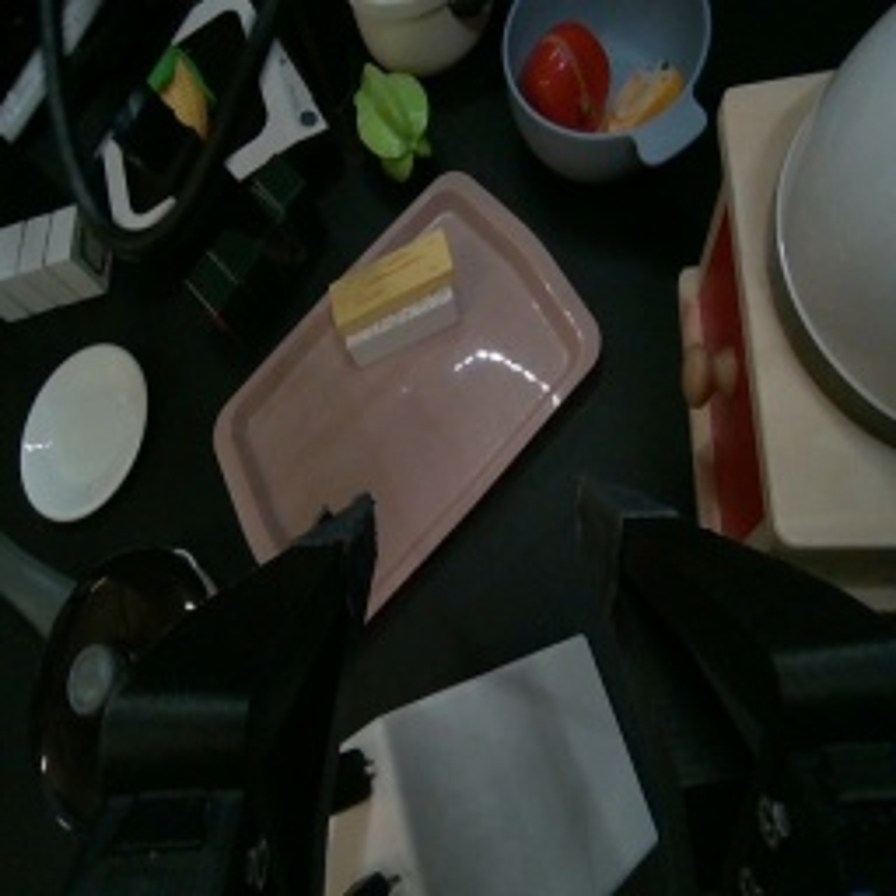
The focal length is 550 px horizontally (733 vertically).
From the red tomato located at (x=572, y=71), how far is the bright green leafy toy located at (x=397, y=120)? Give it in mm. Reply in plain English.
Close to 112 millimetres.

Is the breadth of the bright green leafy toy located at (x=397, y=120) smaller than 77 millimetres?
yes

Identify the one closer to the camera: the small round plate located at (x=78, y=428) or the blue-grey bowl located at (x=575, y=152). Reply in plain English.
The blue-grey bowl.

